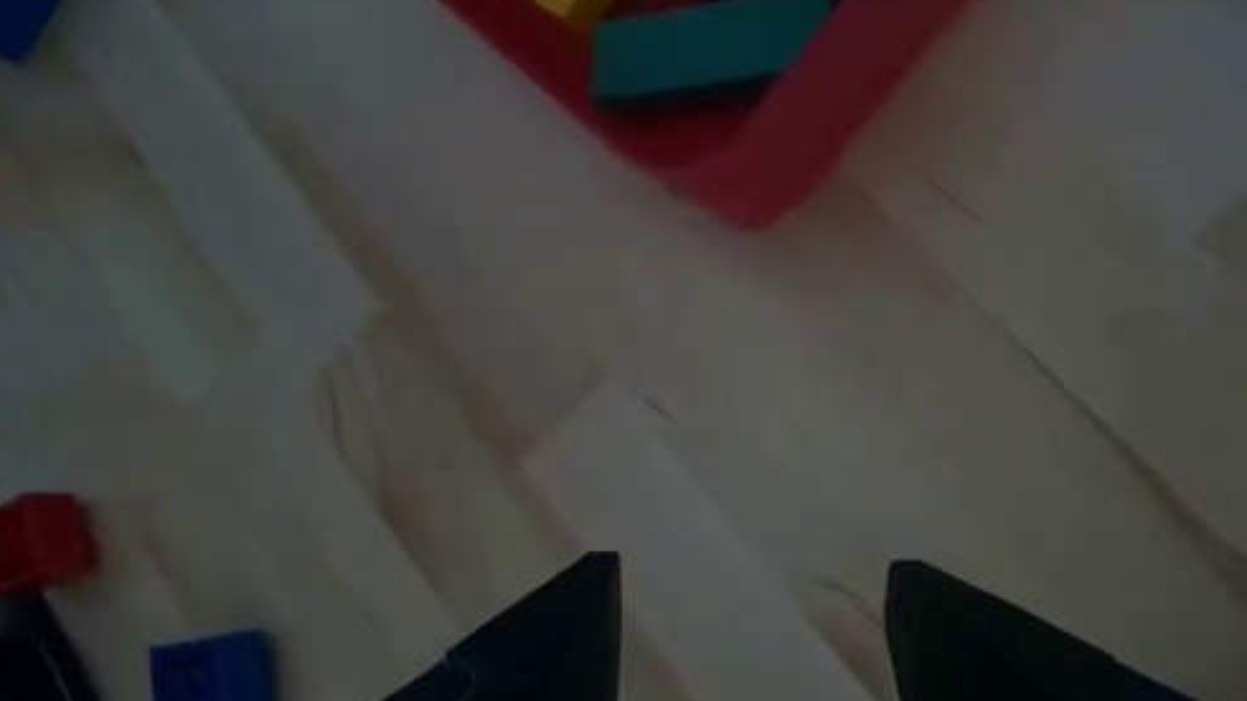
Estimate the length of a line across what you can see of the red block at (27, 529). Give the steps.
Real size ~ 3.6 cm
Endpoints: (19, 496), (42, 587)
Size in pixels = sqrt((42 - 19)**2 + (587 - 496)**2) = 94 px
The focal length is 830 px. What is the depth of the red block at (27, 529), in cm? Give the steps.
Distance from the camera = focal length * real size / size in pixels = 830 * 3.6 / 94 = 31.8 cm
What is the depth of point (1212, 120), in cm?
20.7
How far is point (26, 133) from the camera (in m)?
0.358
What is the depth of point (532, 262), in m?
0.270
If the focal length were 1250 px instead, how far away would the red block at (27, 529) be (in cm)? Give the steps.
Distance from the camera = focal length * real size / size in pixels = 1250 * 3.6 / 94 = 47.9 cm
